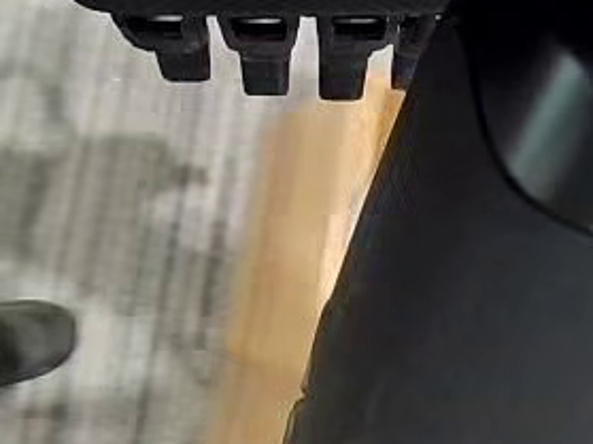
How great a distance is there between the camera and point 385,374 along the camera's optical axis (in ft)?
0.29

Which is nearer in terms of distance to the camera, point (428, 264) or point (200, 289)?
point (428, 264)

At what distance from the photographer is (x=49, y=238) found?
568 millimetres

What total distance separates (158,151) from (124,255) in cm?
9.9

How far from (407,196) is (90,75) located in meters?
0.56

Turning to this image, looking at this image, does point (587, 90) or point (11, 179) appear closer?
point (587, 90)

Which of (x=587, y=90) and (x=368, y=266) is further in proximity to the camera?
(x=368, y=266)

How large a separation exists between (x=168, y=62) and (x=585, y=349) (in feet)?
0.43

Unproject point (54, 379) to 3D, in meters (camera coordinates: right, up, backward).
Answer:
(-0.201, -0.129, -0.568)

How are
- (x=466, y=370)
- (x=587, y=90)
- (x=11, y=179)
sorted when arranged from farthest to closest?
(x=11, y=179)
(x=466, y=370)
(x=587, y=90)

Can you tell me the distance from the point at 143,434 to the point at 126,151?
24.8 centimetres

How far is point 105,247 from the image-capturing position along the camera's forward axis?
0.59 meters

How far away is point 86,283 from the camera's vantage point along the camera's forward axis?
579mm

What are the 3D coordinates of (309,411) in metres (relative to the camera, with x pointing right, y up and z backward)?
(0.002, -0.029, -0.106)

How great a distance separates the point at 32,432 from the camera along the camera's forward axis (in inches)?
22.09

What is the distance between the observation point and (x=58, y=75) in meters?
0.57

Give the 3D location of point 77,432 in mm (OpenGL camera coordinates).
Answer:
(-182, -174, -575)

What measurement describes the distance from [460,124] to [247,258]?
0.58 meters

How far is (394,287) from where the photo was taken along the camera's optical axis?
8.3cm

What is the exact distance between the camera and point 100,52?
587 mm

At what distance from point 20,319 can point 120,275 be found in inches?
3.37

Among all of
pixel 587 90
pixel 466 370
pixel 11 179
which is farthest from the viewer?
pixel 11 179

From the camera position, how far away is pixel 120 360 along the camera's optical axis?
23.18 inches
